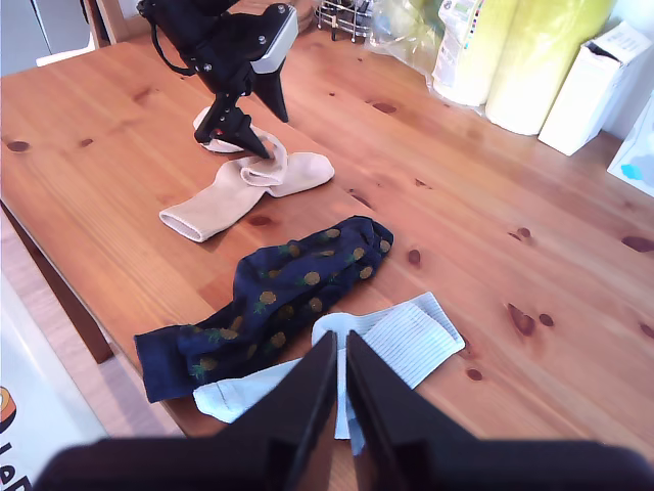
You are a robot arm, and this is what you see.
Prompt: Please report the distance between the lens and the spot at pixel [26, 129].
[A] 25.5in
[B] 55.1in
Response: [A] 25.5in

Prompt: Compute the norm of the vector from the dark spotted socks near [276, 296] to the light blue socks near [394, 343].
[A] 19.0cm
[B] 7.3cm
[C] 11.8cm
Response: [C] 11.8cm

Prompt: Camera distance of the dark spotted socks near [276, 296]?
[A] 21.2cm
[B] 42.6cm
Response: [B] 42.6cm

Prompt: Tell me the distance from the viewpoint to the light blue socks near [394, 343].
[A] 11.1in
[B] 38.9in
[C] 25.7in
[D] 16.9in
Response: [D] 16.9in

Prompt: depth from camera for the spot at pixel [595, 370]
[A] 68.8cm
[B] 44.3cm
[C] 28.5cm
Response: [B] 44.3cm

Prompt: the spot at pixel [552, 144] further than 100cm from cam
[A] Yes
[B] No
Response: [B] No

